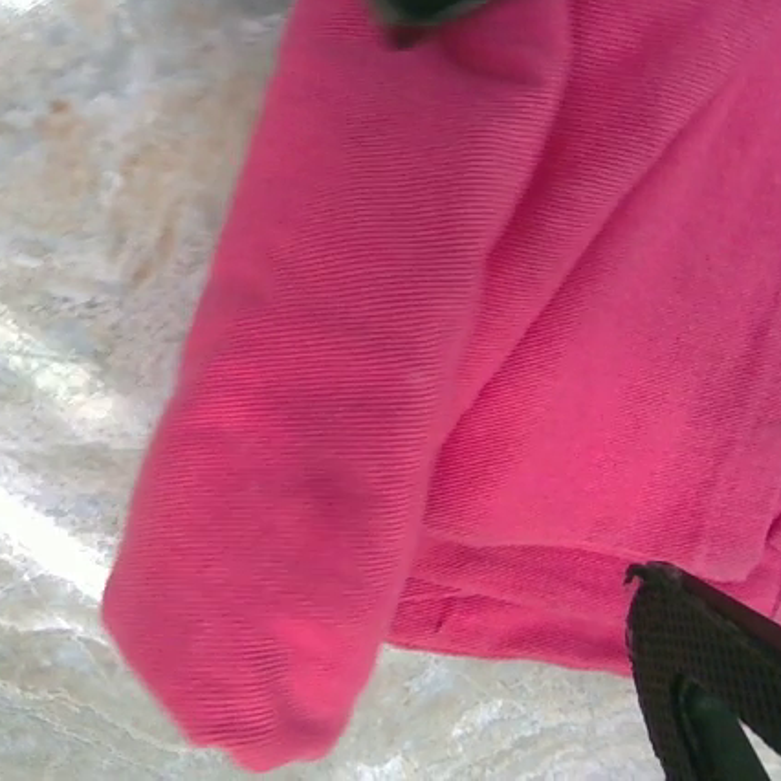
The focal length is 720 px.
Question: Could you tell me how far to the left or right the long pants seen at (519, 360) is from the fingers?
Answer: 7cm to the right

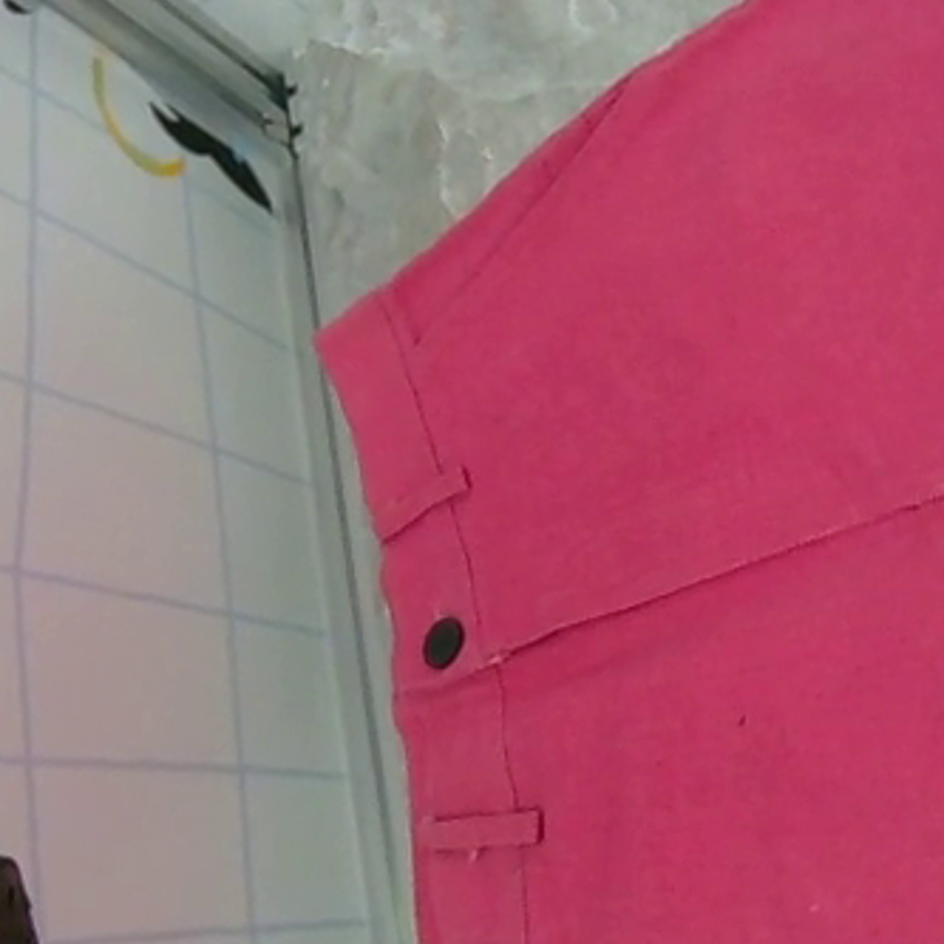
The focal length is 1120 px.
Question: Could you tell me how far to the left or right the pants seen at (919, 463) is from the fingers?
Answer: 12cm to the right

